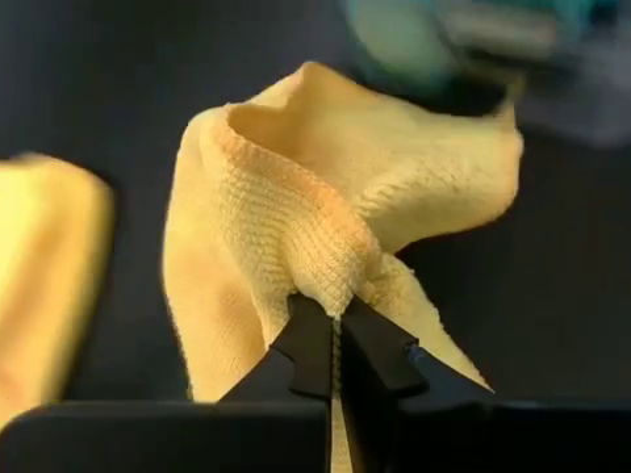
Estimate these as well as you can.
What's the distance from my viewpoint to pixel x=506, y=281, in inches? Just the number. 8.6
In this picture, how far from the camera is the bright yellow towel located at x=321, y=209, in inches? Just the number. 4.1
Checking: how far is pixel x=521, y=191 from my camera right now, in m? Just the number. 0.215
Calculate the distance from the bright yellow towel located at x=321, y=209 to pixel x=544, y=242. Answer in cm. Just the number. 15.8
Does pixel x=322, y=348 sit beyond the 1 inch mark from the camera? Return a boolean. true
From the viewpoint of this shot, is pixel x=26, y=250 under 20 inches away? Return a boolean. true
